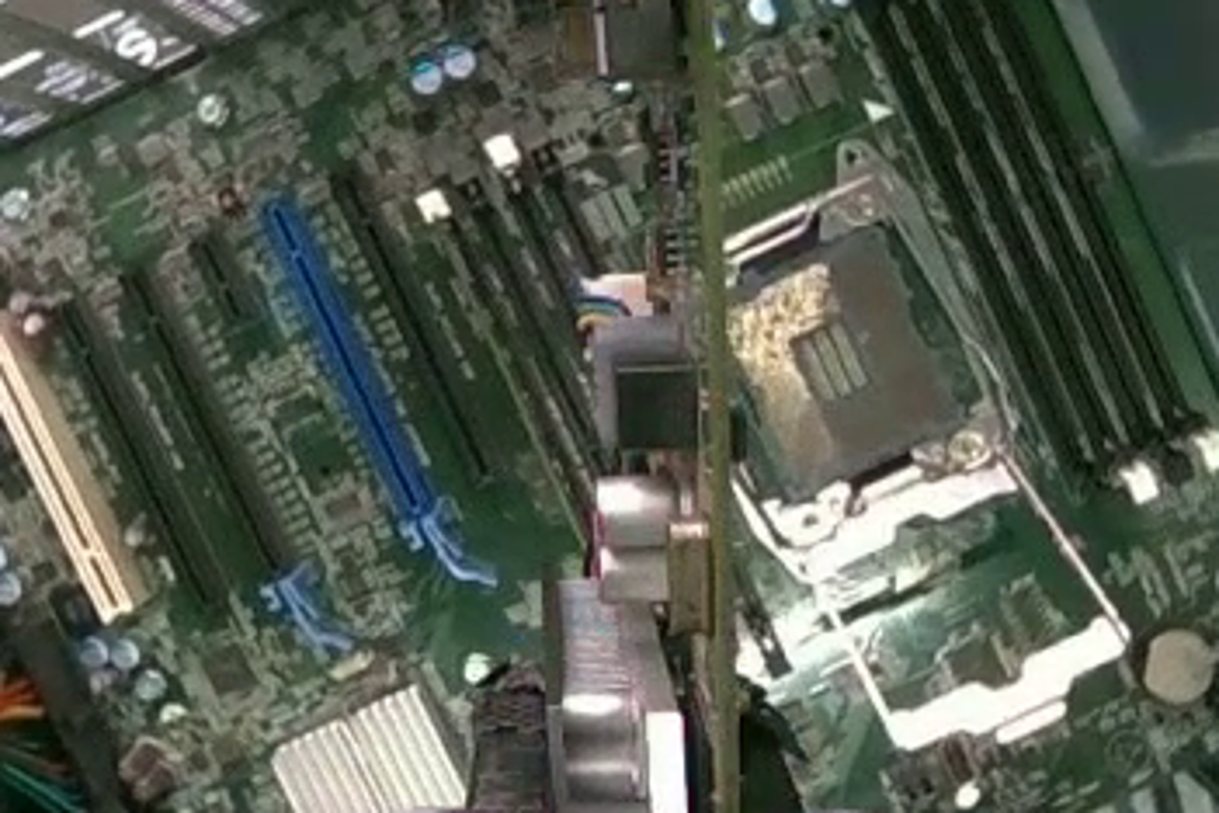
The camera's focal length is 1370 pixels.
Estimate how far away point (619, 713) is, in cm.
12.5
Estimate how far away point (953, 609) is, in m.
0.365
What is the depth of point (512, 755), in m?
0.133
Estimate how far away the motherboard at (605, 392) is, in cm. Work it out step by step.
True size ≈ 30.8 cm
Edges: (61, 631), (1120, 167)
Apparent size = √((1120 - 61)² + (631 - 167)²) = 1156 px
Depth = focal length × true size / apparent size = 1370 × 30.8 / 1156 = 36.5 cm
